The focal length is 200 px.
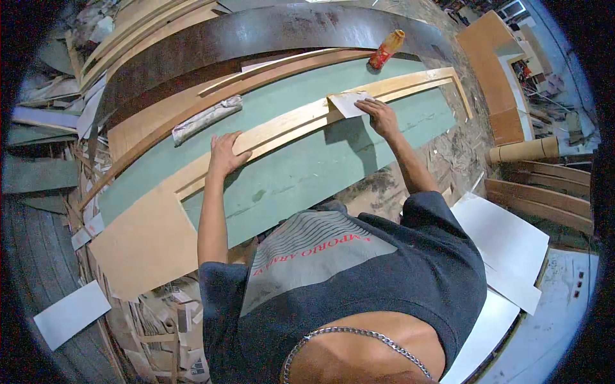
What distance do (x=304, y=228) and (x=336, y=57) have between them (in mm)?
643

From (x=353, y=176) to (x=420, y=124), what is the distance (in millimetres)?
389

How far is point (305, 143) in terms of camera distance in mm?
605

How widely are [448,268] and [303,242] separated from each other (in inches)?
9.94

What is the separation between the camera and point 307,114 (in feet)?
1.80

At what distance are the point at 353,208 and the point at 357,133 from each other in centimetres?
94.5

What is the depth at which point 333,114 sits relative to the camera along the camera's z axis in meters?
0.58

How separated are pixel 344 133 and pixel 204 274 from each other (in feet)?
1.86

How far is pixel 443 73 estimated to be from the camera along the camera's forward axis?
64.2 centimetres

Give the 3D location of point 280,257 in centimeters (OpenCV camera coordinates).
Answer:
(-4.4, 11.2, 33.4)

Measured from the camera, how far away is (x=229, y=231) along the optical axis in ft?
1.90

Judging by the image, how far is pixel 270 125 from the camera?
0.53m

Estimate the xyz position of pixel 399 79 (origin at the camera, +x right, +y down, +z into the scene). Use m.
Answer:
(0.358, -0.436, 0.596)

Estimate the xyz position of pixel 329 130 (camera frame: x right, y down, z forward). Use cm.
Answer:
(7.8, -20.5, 61.3)

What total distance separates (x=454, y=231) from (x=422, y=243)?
7.6cm

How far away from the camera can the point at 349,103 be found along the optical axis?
1.746 feet

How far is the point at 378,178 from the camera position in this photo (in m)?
1.49

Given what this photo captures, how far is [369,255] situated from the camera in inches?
9.44
